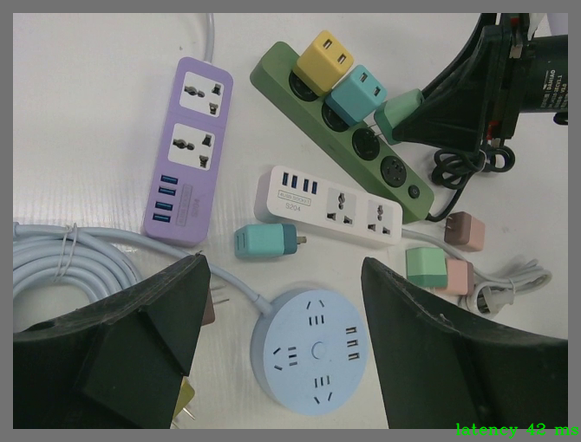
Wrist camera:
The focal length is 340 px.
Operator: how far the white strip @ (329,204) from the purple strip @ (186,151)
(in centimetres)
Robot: roughly 13.9 cm
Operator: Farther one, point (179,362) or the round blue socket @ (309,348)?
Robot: the round blue socket @ (309,348)
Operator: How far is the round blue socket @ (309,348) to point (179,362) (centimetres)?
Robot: roughly 20.0 cm
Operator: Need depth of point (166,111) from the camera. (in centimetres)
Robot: roughly 27.7 cm
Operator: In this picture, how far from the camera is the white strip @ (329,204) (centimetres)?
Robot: roughly 32.9 cm
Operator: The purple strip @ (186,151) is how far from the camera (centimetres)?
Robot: roughly 27.4 cm
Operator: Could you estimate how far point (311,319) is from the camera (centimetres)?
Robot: roughly 30.2 cm
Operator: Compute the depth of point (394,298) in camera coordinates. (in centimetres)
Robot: roughly 9.6 cm
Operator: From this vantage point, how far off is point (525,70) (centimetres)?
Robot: roughly 24.0 cm
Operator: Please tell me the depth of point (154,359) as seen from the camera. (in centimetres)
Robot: roughly 9.4 cm
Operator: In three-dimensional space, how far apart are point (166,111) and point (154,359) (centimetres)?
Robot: roughly 23.4 cm
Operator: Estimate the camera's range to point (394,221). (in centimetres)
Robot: roughly 36.2 cm
